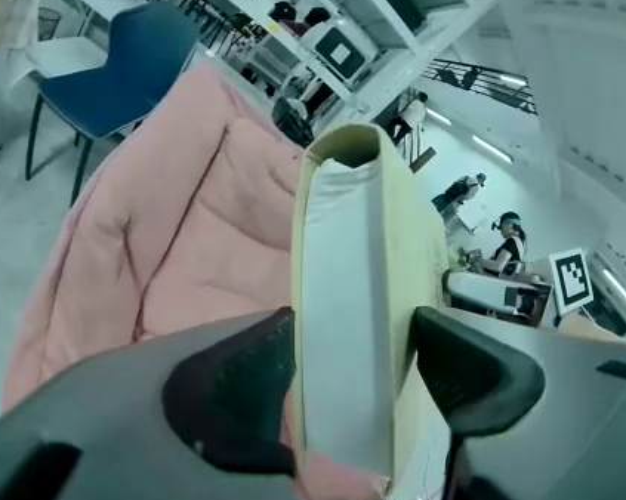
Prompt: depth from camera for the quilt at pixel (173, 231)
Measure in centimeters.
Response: 40.2 centimetres.

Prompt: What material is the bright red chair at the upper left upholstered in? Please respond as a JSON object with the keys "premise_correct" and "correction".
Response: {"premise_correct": false, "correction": "The chair at the upper left is dark blue, not bright red."}

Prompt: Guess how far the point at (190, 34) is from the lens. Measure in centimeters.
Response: 61.8 centimetres.

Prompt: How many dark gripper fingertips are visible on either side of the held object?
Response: Two fingertips

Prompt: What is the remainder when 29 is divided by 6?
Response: The remainder when 29 is divided by 6 is 5.

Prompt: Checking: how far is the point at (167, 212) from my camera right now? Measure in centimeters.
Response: 36.0 centimetres.

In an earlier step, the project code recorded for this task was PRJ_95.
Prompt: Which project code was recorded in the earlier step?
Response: The recorded project code was PRJ_95.

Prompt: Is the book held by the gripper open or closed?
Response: Closed

